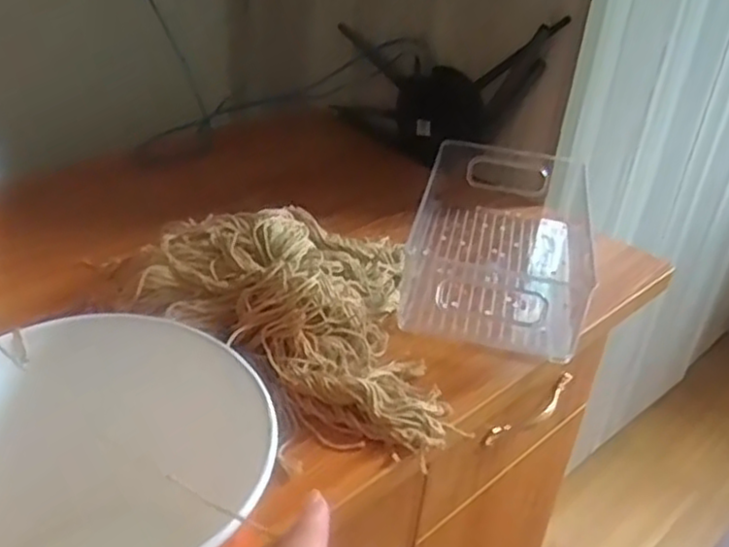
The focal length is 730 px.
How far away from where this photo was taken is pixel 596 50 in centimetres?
76.7

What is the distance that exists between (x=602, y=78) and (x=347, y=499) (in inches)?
22.65

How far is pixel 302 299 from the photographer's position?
52.1 cm

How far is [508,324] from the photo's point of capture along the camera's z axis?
1.999 ft

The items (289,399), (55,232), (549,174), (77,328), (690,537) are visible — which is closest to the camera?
(77,328)

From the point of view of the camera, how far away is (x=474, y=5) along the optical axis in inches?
31.85

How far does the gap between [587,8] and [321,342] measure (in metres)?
0.447

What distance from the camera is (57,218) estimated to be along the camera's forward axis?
0.903m

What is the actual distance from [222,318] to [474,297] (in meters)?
0.234

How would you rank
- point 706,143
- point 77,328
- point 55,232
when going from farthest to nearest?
point 706,143 > point 55,232 > point 77,328

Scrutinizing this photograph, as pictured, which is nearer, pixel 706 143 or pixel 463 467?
pixel 463 467

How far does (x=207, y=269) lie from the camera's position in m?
0.551

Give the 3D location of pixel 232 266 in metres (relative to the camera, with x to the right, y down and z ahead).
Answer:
(-0.101, -0.005, 0.559)

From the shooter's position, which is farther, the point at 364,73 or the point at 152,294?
the point at 364,73

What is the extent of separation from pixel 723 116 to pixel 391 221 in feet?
2.188

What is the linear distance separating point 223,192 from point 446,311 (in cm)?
43.3

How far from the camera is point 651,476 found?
1.405m

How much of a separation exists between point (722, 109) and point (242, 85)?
0.735m

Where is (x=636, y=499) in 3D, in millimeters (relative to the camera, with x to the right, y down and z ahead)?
(524, 437, 1415)

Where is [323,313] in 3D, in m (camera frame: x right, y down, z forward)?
(-0.030, 0.029, 0.538)

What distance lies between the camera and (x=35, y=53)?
75.4 centimetres

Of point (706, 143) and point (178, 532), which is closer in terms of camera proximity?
point (178, 532)

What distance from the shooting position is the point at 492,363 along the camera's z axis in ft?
1.928
